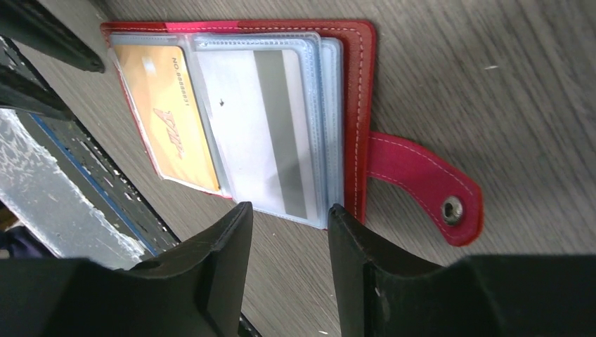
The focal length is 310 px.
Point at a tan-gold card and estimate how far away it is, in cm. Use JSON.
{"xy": [154, 69], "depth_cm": 15.8}
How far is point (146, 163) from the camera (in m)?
0.23
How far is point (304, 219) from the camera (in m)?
0.16
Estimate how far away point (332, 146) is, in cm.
12.5
